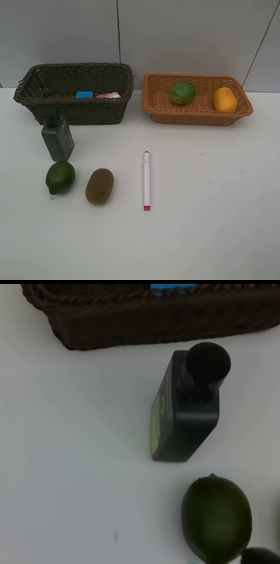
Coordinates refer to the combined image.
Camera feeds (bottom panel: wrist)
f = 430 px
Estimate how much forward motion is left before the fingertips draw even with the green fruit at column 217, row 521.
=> About 21cm along the axis.
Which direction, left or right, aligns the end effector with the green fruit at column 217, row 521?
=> Right.
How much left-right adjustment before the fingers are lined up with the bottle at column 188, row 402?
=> From here, 8cm right.
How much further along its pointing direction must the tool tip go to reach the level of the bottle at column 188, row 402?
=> The bottle at column 188, row 402: 22cm.
